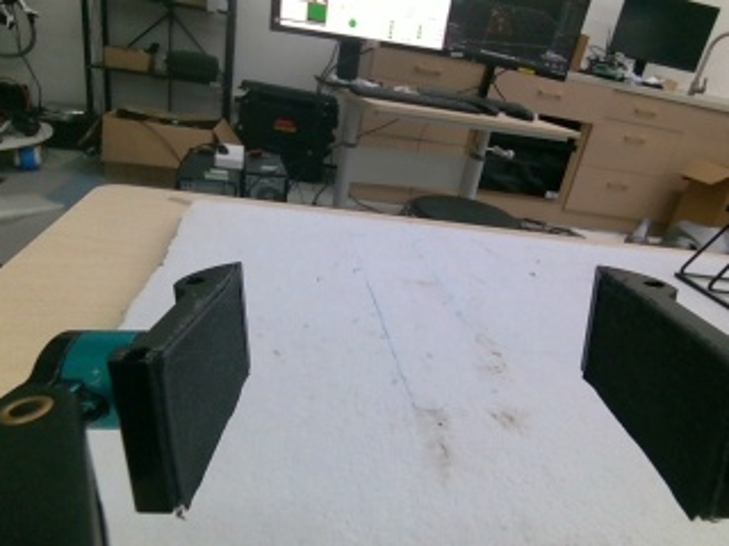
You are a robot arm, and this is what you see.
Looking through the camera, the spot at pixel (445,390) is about 24.0 cm away.
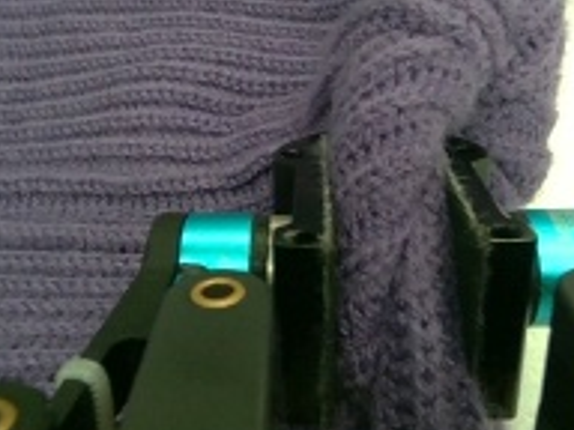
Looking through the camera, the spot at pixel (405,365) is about 8.0 cm away.
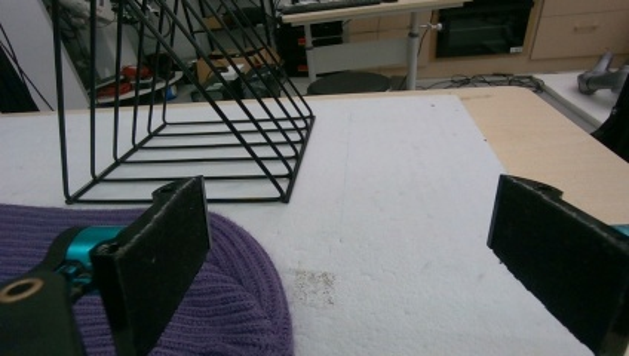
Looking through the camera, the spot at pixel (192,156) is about 32.3 cm away.
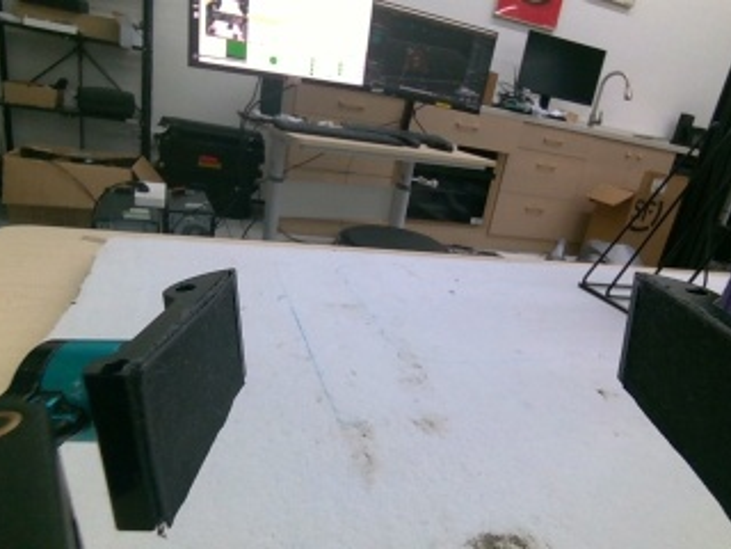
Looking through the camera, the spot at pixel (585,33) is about 339.5 cm away.
